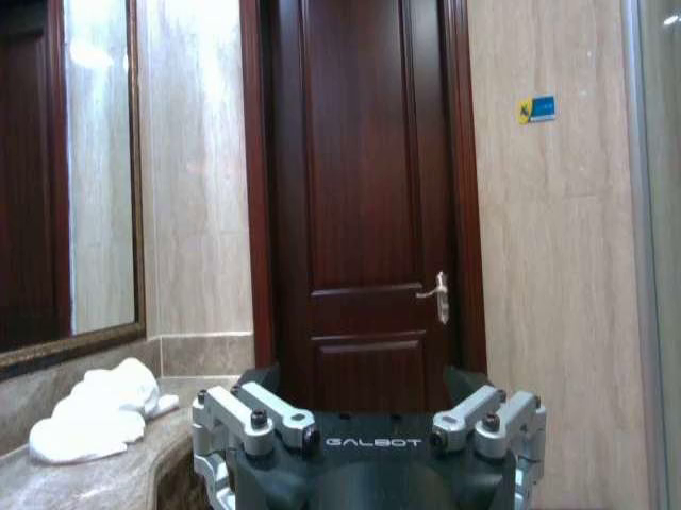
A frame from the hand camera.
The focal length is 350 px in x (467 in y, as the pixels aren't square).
Of point [602, 298] and point [47, 378], the one with the larger depth is point [602, 298].
The distance from the camera to point [614, 287] is forty-five inches.
The camera is separated from point [46, 287] by fifty-five inches.
From where the picture was taken, point [149, 486] is about twenty-five inches away.
The straight-line distance between point [614, 287] and point [663, 115] is eighteen inches.
The photo places point [663, 115] at a depth of forty-five inches.
The straight-line distance between point [602, 298] and point [46, 287] is eighty-two inches.
In camera coordinates, point [260, 343] has a depth of forty-nine inches.
